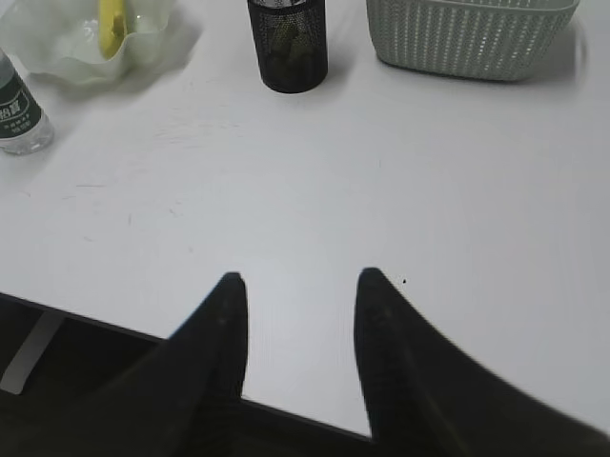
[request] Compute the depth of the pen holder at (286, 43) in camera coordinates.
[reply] 46.0 cm
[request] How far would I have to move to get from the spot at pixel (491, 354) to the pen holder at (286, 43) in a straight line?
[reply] 33.1 cm
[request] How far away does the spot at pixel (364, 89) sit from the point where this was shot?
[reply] 49.2 cm
